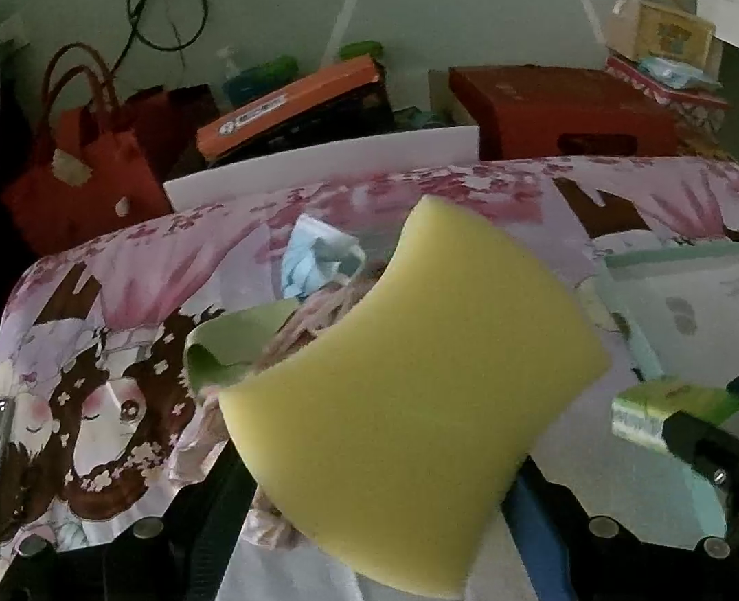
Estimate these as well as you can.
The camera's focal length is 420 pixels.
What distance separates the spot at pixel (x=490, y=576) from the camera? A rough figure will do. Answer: 18 cm.
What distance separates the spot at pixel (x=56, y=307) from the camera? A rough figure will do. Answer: 38 cm.
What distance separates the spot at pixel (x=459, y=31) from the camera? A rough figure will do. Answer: 64 cm.
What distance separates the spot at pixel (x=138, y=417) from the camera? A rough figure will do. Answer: 28 cm.
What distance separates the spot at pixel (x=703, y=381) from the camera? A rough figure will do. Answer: 23 cm.
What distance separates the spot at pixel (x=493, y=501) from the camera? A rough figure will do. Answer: 9 cm.
